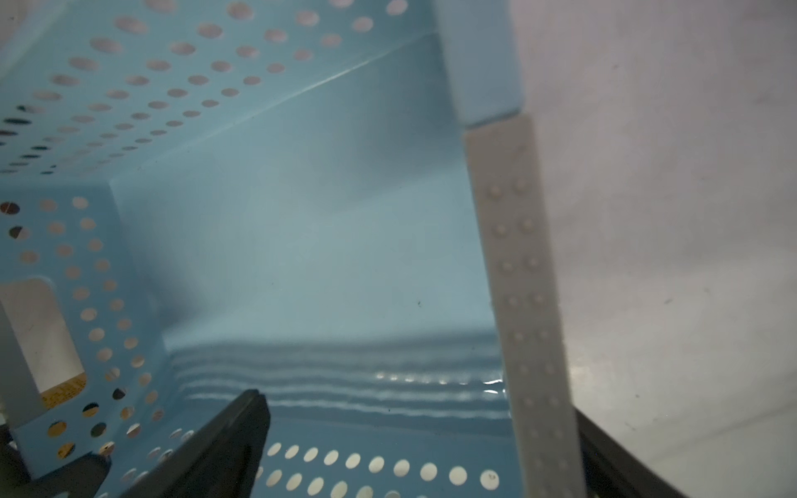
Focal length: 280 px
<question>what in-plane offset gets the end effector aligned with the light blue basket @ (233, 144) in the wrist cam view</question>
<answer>9.7cm to the left, 6.3cm up</answer>
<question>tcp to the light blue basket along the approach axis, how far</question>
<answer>about 11.0cm</answer>
